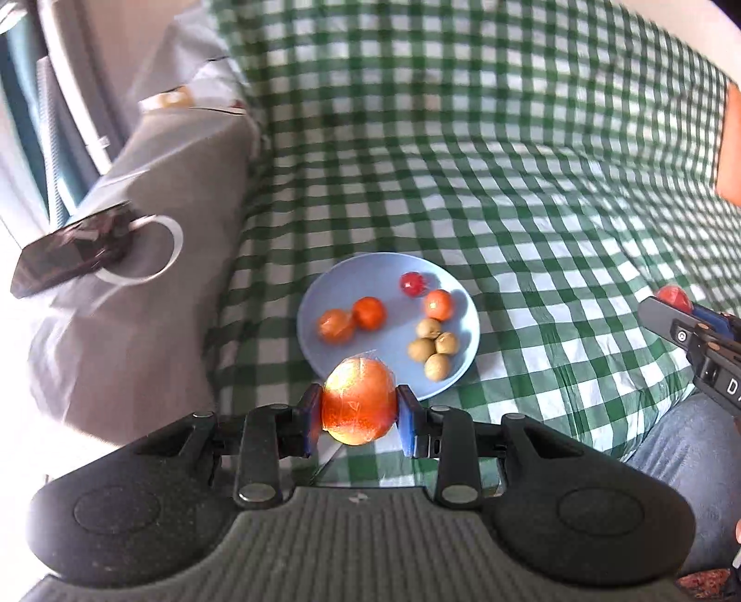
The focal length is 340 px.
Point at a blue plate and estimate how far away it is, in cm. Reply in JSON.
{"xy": [371, 274], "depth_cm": 42.5}
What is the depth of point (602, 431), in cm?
30.4
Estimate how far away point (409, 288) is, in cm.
40.2
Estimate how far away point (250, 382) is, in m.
0.348
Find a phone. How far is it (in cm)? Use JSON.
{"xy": [96, 241], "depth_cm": 24.8}
